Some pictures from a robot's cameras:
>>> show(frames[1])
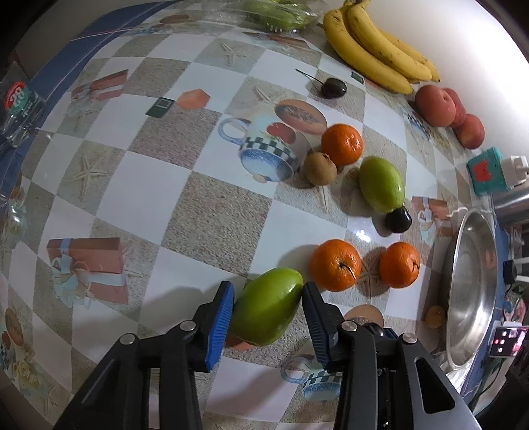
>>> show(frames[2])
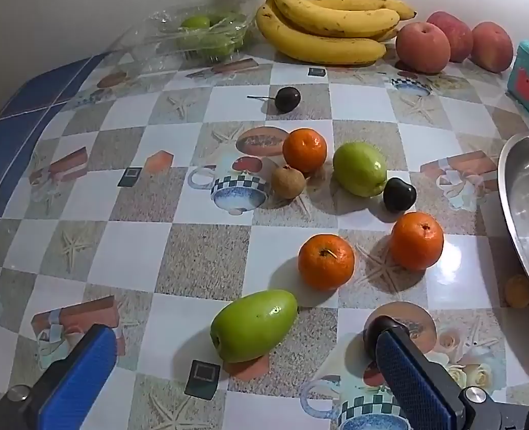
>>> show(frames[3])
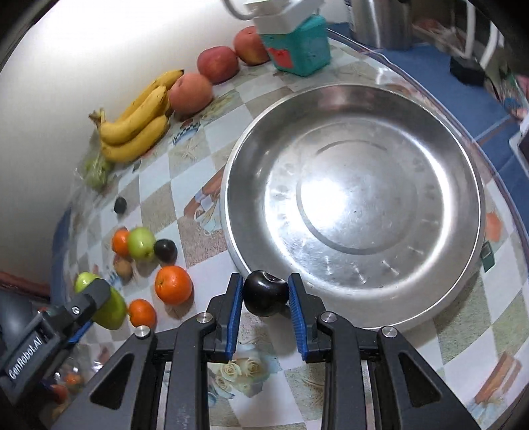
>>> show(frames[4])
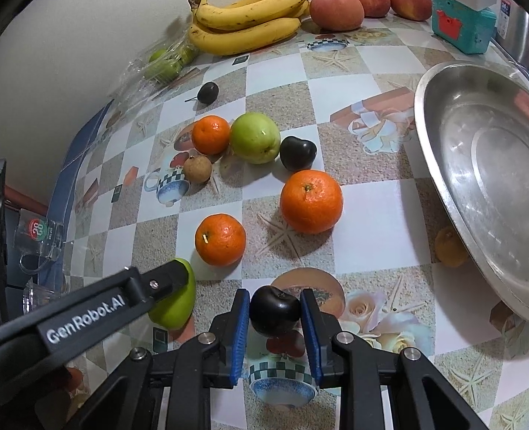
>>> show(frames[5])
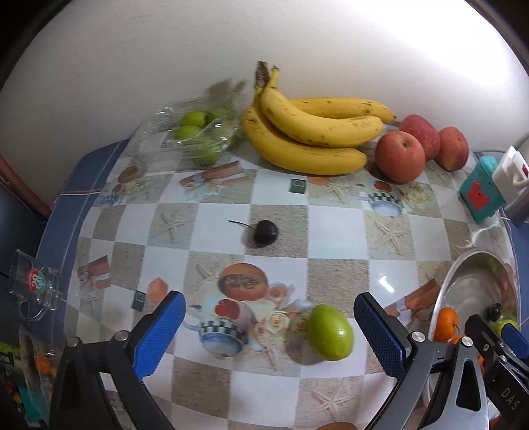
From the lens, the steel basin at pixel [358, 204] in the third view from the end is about 16.8 centimetres away.
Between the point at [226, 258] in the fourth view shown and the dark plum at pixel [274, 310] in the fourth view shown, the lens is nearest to the dark plum at pixel [274, 310] in the fourth view shown.
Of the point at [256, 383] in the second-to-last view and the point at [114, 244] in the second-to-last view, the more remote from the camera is the point at [114, 244] in the second-to-last view.
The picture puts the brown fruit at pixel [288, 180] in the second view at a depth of 23.2 centimetres.
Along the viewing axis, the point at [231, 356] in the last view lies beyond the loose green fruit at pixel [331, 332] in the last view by 2.7 centimetres.
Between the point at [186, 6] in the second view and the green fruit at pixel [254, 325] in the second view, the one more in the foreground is the green fruit at pixel [254, 325] in the second view.
